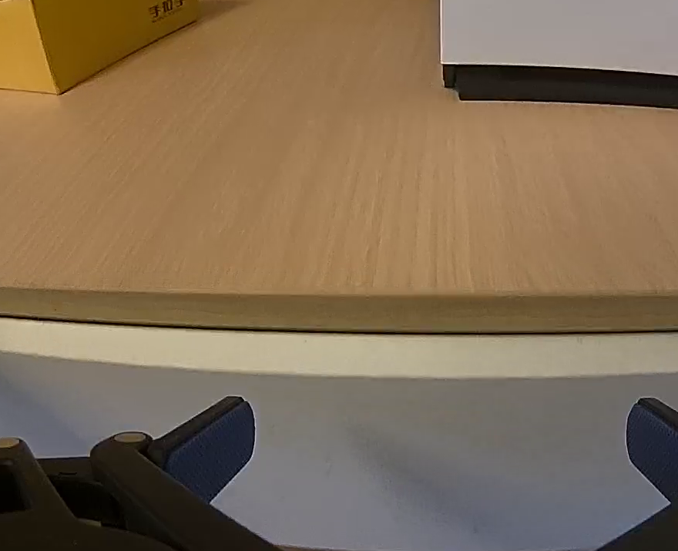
The estimated depth of the point at (344, 34) from the camera is 40.1 cm.
The real-world distance between the point at (236, 314) and the point at (619, 128) is approximately 20.1 cm.
Going straight from the point at (480, 131) to the point at (350, 325) covers 12.5 cm.
From the lens, the point at (236, 314) is about 20.7 cm away.
For the point at (414, 422) versus the point at (480, 131), closer to the camera is the point at (414, 422).
Depth-wise, the point at (619, 128) exceeds the point at (600, 295) by 7.8 cm.
The point at (350, 325) lies at roughly 20.3 cm from the camera.
